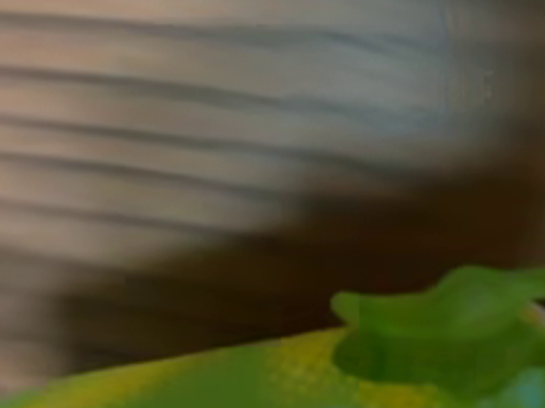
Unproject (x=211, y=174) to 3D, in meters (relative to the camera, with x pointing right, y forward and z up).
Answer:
(-0.009, 0.128, 0.005)

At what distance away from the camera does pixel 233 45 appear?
0.399ft

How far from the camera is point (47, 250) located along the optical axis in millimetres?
141

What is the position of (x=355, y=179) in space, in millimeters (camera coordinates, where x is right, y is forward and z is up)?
(13, 121, 4)

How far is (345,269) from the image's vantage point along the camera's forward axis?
0.413ft

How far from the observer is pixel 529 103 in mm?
110

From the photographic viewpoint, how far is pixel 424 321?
0.364 ft

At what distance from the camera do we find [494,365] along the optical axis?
3.87 inches

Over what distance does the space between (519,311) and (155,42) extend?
0.223 feet

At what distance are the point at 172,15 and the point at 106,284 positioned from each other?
0.05 metres

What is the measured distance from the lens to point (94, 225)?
13.7cm

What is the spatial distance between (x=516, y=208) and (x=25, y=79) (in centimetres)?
7.9

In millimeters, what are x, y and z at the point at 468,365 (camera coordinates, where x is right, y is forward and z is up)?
(25, 99, -20)

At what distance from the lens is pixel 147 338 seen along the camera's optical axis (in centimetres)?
14.0

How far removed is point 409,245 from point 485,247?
1.2 cm

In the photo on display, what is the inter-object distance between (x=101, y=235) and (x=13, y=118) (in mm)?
23

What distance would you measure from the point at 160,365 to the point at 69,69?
0.05m

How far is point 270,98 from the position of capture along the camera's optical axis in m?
0.12
